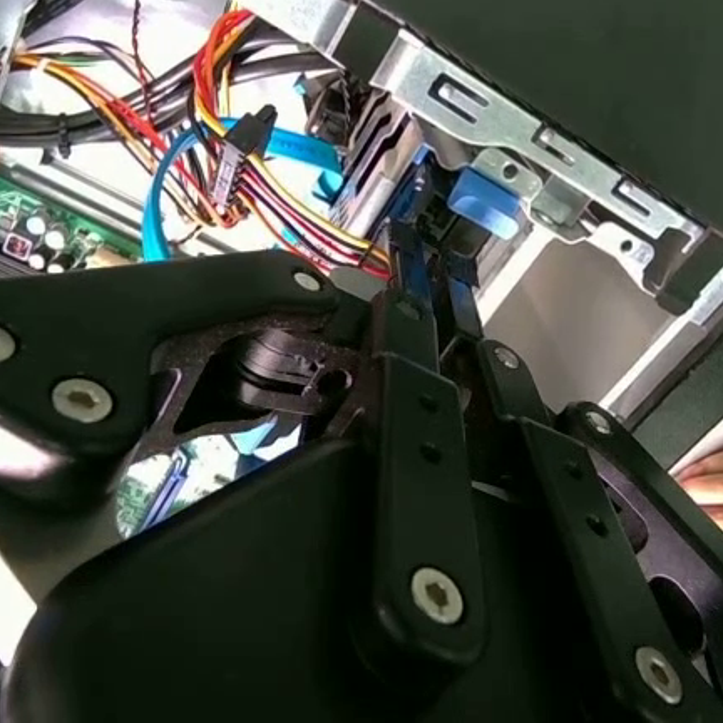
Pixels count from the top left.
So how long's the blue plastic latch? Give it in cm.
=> Roughly 1.7 cm.
